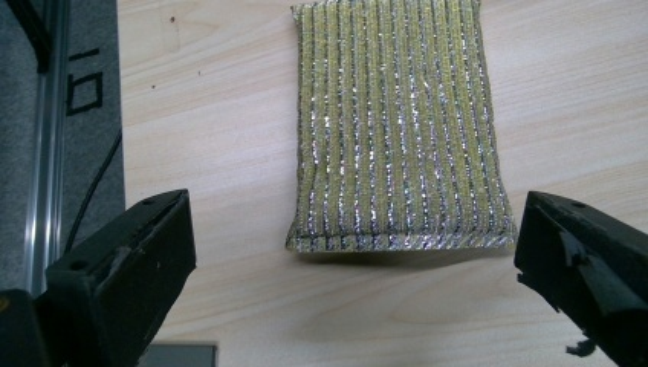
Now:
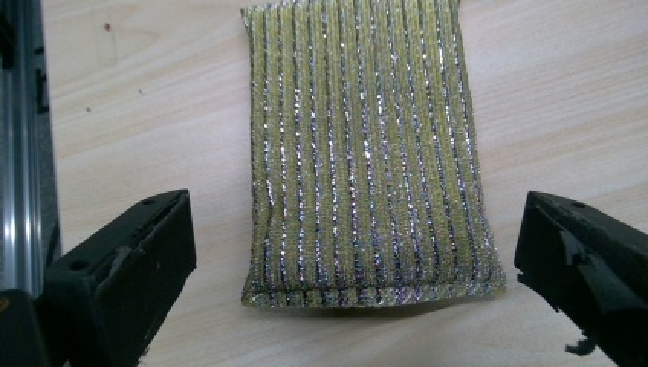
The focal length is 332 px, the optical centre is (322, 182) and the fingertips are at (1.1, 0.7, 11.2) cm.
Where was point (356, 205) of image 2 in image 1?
[390, 162]
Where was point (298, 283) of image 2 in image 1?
[337, 228]
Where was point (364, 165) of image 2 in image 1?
[397, 131]
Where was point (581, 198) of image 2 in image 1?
[585, 171]
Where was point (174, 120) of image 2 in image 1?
[229, 97]
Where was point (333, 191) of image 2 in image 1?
[371, 151]
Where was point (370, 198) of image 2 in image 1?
[402, 157]
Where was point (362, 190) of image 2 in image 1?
[396, 150]
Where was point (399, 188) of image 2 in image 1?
[427, 150]
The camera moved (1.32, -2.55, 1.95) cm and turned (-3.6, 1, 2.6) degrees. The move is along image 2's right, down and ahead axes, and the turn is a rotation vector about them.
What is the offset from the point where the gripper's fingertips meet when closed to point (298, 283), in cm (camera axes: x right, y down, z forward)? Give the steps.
Match in image 1: (337, 228)
Lens distortion: small
Corrected for the turn = (337, 228) rotated by (3.6, -1, -2.6) degrees = (333, 206)
Shift in y = 206 - 283 = -77 px
Pixels from centre = 206 - 182 = 24 px
Depth = (focal length * move down - pixels from centre * move ahead) / shift = (332 * (-2.55) - 24 * 1.95) / (-77) = (-846.6 - 46.8) / (-77) = -893.4 / (-77) = 11.6 cm
Right of the camera = (x - centre x) * depth / focal length = (298 - 322) * 11.6 / 332 = -0.8 cm
Down from the camera = (y - centre y) * depth / focal length = (283 - 182) * 11.6 / 332 = 3.5 cm
From the fingertips = (right, down, depth) - fingertips = (-0.8, 3.5, 11.6) - (1.1, 0.7, 11.2) = (-1.9, 2.8, 0.4) cm
Would closing now pinch that exact spot? no
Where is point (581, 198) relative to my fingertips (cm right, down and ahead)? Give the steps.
Match in image 1: (585, 171)
Lens distortion: small
Corrected for the turn = (585, 171) rotated by (3.6, -1, -2.6) degrees = (576, 139)
Shift in y = 139 - 198 = -59 px
Pixels from centre = 139 - 182 = -43 px
Depth = (focal length * move down - pixels from centre * move ahead) / shift = (332 * (-2.55) - (-43) * 1.95) / (-59) = (-846.6 - (-83.85)) / (-59) = -762.75 / (-59) = 12.9 cm
Right of the camera = (x - centre x) * depth / focal length = (581 - 322) * 12.9 / 332 = 10.1 cm
Down from the camera = (y - centre y) * depth / focal length = (198 - 182) * 12.9 / 332 = 0.6 cm
From the fingertips = (right, down, depth) - fingertips = (10.1, 0.6, 12.9) - (1.1, 0.7, 11.2) = (9.0, -0.1, 1.7) cm
Would closing now pinch that exact spot? no
